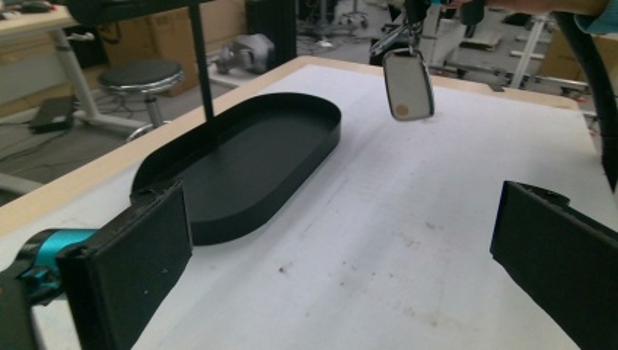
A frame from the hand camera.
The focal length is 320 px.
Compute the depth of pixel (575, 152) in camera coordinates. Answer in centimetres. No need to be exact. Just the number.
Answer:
41
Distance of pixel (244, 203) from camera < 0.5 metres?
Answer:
yes
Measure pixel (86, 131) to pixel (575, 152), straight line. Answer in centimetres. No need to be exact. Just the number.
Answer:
219
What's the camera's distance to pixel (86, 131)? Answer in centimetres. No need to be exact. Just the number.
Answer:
183
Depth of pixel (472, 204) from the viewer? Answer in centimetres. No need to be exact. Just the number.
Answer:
33
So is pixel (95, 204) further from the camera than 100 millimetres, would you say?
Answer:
yes
